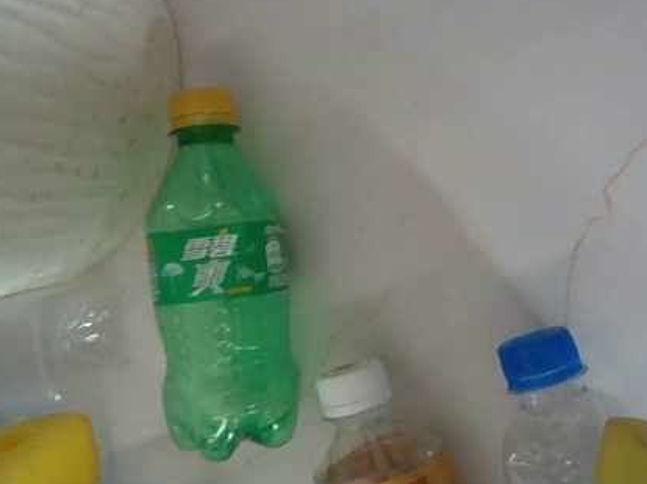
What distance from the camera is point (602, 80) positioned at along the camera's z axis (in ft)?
0.834

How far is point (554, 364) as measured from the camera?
0.761 ft

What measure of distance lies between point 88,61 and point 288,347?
0.478ft

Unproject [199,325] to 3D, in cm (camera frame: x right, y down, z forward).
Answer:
(-5.1, 3.5, 25.7)

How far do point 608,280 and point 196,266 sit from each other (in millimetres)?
174

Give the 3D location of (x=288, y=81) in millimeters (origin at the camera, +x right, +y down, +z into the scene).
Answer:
(-17, -78, 300)

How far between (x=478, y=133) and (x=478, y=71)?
1.10 inches

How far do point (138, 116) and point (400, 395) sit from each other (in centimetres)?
17.8

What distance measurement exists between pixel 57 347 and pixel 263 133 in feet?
0.561

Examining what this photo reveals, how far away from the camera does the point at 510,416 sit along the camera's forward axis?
10.77 inches

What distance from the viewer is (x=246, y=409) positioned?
0.851 feet

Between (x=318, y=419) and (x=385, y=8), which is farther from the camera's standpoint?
(x=318, y=419)

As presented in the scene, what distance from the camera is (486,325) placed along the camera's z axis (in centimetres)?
27.5

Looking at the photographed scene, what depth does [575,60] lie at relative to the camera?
257 millimetres

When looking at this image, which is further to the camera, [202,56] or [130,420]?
[130,420]

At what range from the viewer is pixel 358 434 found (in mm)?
257

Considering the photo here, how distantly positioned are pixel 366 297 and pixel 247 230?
0.231 ft

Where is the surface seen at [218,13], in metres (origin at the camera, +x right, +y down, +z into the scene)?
(-0.054, -0.116, 0.310)

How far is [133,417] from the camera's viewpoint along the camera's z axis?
1.107 feet

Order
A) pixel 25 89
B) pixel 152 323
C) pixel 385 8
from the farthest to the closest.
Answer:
pixel 152 323, pixel 385 8, pixel 25 89

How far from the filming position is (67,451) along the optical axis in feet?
0.286

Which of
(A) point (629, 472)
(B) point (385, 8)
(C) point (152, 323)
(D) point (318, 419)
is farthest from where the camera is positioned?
(C) point (152, 323)

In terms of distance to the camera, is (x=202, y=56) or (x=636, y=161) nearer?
(x=636, y=161)
